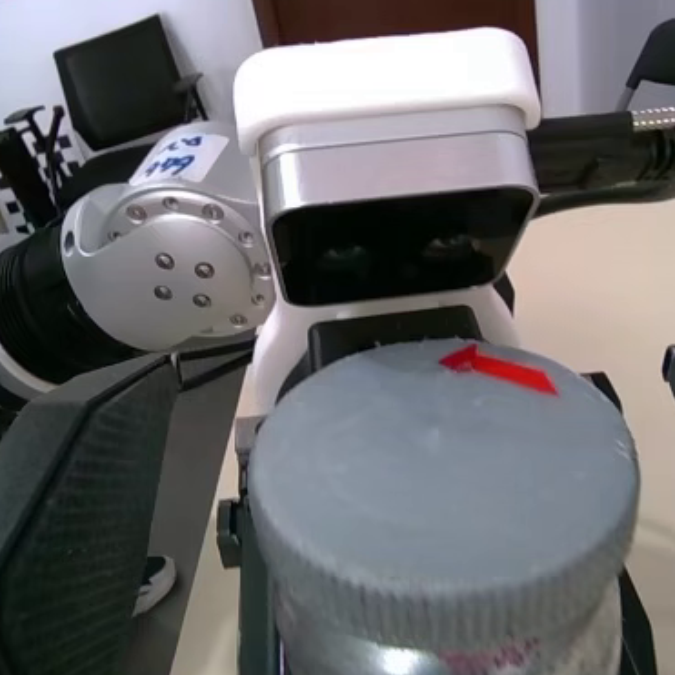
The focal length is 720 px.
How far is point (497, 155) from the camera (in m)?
0.101
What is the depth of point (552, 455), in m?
0.081
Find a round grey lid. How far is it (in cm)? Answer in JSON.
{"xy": [443, 504], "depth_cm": 7.3}
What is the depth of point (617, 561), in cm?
7.5
